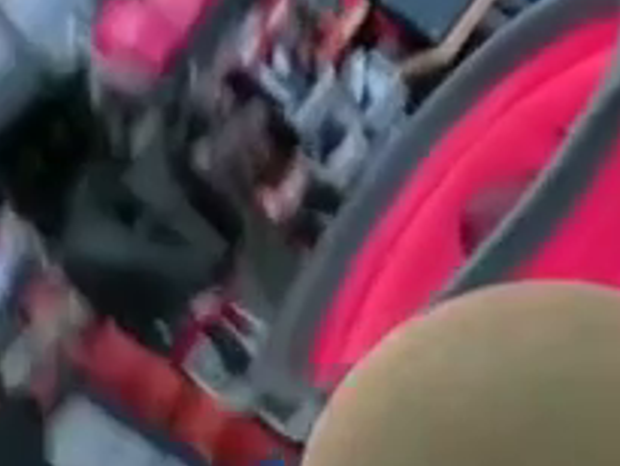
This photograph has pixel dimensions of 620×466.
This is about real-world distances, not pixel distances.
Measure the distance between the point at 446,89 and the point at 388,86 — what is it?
74.08 inches

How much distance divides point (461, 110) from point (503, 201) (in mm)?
62

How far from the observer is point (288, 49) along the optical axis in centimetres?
229.8

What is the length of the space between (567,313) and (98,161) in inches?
15.62

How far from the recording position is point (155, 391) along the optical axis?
2.688 metres

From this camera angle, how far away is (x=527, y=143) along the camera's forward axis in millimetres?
439

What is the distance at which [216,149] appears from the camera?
47.1 centimetres

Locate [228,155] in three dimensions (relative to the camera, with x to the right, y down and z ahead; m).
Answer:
(-0.037, -0.035, 0.475)

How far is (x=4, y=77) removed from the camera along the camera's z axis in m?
0.460

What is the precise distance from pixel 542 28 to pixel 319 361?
16.9cm

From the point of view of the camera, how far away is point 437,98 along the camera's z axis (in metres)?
0.453

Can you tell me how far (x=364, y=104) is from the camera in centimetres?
229.0

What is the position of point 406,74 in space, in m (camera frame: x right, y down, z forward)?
(0.236, -0.370, 2.337)

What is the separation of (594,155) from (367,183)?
0.620ft

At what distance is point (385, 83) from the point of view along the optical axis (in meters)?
2.308

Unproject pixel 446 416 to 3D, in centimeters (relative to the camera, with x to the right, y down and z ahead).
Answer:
(1.1, 1.5, 7.7)

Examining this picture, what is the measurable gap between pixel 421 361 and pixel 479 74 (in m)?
0.376

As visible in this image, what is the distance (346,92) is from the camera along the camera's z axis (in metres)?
2.287
